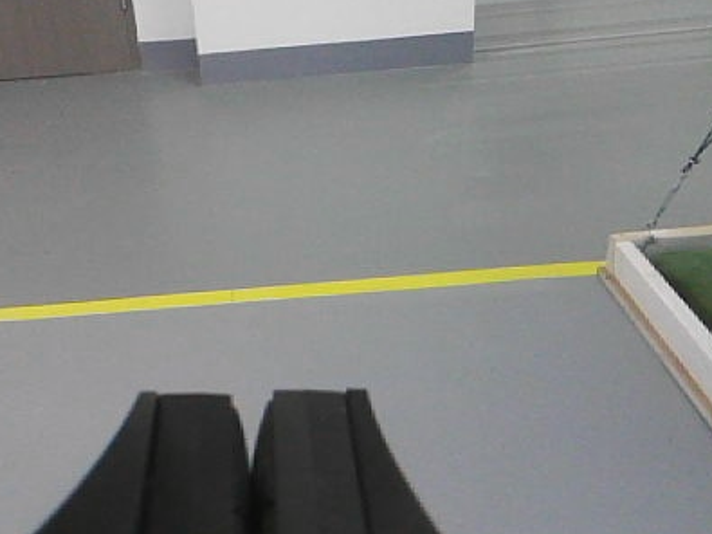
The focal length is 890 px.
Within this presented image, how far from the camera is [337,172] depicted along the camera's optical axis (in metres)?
2.293

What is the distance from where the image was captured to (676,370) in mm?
1531

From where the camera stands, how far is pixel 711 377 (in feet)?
4.676

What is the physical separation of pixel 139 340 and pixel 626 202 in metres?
1.138

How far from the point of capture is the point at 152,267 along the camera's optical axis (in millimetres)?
1877

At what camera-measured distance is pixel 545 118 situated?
2562 mm

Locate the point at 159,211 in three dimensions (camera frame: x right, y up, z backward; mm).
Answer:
(-476, 133, -2119)

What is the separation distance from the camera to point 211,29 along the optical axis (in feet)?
9.489

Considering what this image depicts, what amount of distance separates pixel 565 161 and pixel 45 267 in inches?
50.98

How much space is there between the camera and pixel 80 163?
7.875 feet

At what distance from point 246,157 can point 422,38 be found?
0.927 meters

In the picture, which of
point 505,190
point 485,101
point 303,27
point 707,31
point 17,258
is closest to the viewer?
point 17,258

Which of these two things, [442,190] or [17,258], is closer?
[17,258]

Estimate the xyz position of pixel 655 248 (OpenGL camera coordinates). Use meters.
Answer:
(0.555, 0.038, -1.755)

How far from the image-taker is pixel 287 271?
6.093 ft

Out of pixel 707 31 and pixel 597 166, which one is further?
pixel 707 31

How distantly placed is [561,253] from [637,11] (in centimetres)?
162.2

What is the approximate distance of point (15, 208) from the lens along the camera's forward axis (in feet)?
7.102

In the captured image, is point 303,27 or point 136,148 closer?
point 136,148

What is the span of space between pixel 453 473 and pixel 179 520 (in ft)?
4.187

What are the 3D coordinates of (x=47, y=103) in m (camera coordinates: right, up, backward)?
(-1.021, 0.542, -2.847)

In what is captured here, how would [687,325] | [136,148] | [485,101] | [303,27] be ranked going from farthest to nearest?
1. [303,27]
2. [485,101]
3. [136,148]
4. [687,325]

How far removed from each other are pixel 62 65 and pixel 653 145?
1994mm
